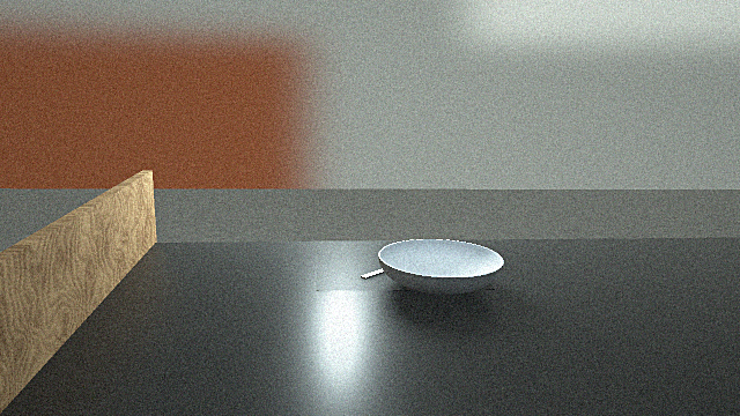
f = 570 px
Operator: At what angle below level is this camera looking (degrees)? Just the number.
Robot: 13
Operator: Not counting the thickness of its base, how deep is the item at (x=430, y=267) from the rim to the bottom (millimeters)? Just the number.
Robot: 53
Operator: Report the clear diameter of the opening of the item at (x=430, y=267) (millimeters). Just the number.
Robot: 219
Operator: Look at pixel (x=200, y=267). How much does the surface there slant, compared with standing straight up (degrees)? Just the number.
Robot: 90
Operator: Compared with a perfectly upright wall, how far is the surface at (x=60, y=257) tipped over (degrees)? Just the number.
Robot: 0
